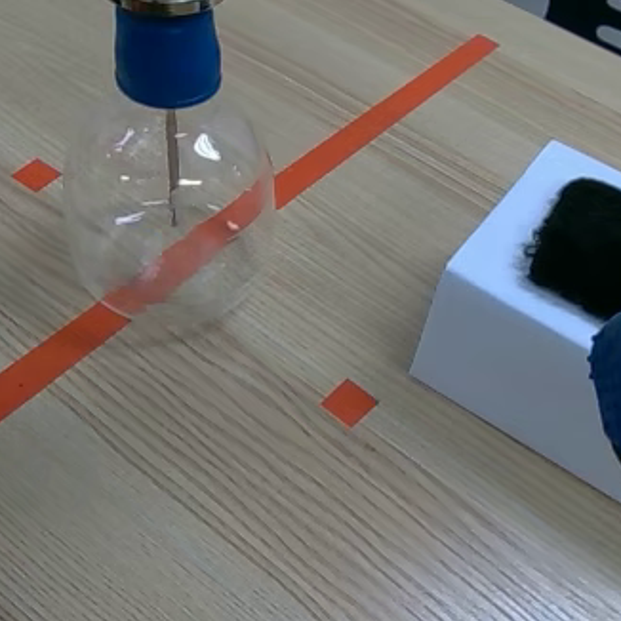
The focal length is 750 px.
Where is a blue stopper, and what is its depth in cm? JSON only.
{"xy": [168, 58], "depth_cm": 26.8}
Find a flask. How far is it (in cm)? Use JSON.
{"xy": [168, 172], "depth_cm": 29.2}
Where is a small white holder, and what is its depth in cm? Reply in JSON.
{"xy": [503, 349], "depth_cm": 30.3}
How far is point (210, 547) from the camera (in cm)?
29.1
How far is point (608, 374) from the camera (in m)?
0.11
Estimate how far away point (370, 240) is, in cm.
40.8
